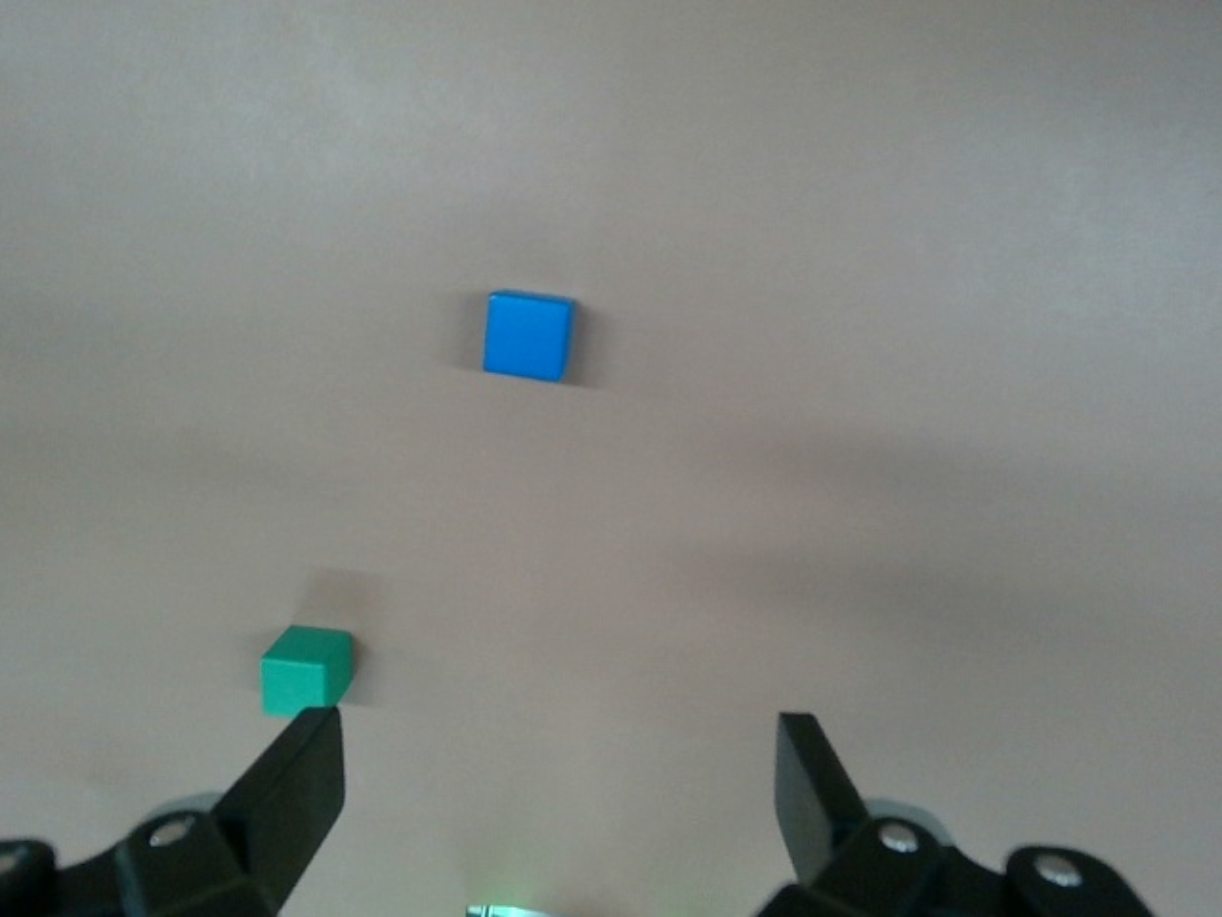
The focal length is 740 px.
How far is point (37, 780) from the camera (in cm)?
63.0
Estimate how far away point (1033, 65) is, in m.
0.458
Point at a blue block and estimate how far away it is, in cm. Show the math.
Position in the image: (527, 333)
Edge pixels: (488, 328), (567, 341)
Size in pixels = sqrt((567 - 488)^2 + (341 - 328)^2) = 80 px
Physical size: about 5.1 cm
Distance from the camera = focal length * physical size / size in pixels = 740 * 5.1 / 80 = 47.2 cm
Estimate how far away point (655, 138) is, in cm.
47.5
